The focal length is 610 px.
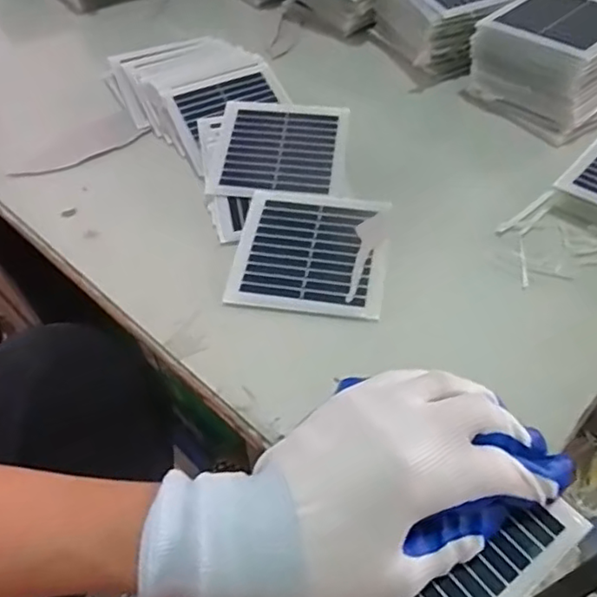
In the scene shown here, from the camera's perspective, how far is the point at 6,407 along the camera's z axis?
345 millimetres

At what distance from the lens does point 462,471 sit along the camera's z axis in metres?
0.242

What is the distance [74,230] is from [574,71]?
0.373 metres

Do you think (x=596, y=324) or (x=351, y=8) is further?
(x=351, y=8)

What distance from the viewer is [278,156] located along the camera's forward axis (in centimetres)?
44.8

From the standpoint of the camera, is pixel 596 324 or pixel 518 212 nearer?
pixel 596 324

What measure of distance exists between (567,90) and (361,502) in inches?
13.97

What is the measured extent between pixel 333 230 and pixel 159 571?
9.36 inches

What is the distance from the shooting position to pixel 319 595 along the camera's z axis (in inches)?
9.23

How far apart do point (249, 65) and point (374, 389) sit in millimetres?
348

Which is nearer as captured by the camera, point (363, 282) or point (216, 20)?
point (363, 282)

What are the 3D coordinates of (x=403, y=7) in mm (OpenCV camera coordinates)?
(100, -277, 584)

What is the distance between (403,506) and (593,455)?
0.681 meters

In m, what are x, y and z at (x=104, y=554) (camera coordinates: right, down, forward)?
(-0.077, 0.102, 0.244)

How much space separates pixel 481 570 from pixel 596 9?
432 mm

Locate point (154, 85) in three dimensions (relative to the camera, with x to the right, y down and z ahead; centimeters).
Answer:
(-12.1, -17.9, 51.6)

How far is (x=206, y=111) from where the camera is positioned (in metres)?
0.489

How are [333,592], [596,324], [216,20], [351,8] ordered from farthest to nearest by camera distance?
[216,20]
[351,8]
[596,324]
[333,592]

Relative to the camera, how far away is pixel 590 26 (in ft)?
1.539

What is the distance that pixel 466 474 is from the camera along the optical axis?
0.242 meters

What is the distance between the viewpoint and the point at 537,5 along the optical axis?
49.3 cm

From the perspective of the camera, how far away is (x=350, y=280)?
14.89 inches

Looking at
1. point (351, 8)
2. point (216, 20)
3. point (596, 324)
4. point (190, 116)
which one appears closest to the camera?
point (596, 324)
